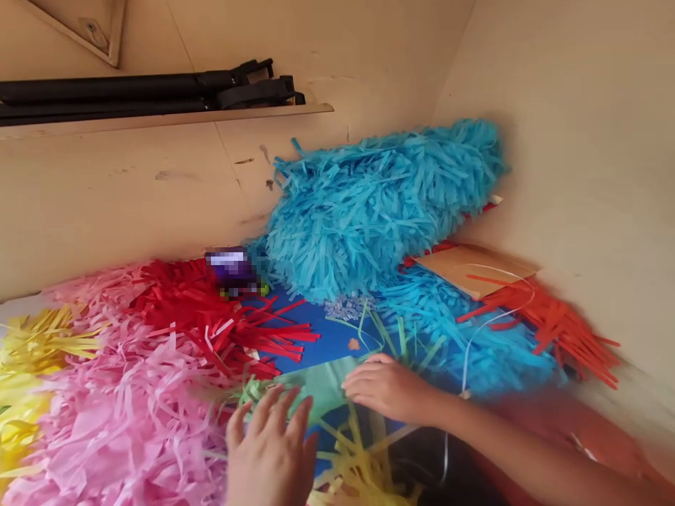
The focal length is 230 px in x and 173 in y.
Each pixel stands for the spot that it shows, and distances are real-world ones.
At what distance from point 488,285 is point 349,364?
34.8 cm

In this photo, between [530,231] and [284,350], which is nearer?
[284,350]

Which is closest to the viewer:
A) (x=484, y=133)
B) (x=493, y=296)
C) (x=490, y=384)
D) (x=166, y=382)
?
(x=166, y=382)

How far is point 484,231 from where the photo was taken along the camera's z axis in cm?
56.8

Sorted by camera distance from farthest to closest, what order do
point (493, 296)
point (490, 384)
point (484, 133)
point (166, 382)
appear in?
point (493, 296) → point (484, 133) → point (490, 384) → point (166, 382)

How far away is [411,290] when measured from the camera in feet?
1.672

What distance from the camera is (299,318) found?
1.513 feet

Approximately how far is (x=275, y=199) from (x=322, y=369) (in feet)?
1.622

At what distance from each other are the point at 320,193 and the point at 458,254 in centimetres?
40.7

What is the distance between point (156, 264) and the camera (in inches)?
19.77

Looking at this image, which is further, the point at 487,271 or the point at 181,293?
the point at 487,271

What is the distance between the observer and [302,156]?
483 mm

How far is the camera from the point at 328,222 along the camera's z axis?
48.5cm

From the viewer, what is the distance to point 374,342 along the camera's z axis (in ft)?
1.381

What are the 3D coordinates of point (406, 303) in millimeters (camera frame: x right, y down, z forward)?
(143, 144, 492)

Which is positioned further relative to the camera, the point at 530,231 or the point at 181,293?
the point at 530,231

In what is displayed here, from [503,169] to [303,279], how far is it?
507mm

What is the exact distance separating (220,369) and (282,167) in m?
0.517

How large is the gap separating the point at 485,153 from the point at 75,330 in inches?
35.49

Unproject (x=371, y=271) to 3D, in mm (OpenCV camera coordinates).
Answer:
(74, 57, 523)

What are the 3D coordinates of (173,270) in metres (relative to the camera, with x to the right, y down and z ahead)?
(-0.394, 0.057, 0.507)

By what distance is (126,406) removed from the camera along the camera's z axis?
284 millimetres

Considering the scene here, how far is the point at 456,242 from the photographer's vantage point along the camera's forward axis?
24.33 inches
